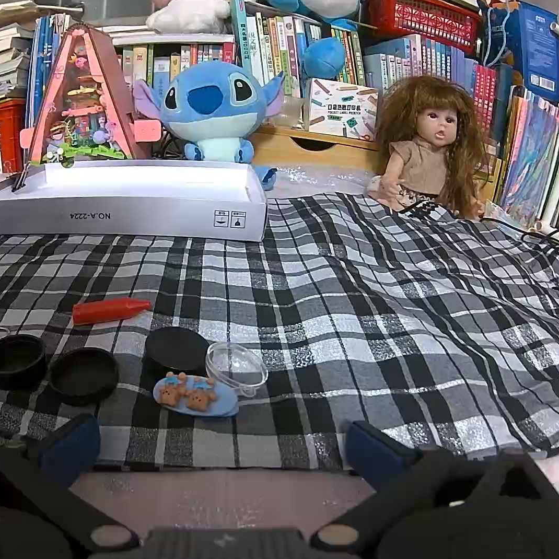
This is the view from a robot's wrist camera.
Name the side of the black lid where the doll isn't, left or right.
left
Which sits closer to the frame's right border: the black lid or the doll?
the doll
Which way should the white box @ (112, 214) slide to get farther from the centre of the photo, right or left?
left
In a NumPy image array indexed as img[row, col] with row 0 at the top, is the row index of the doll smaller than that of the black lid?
yes
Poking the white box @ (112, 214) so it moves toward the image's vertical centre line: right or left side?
left
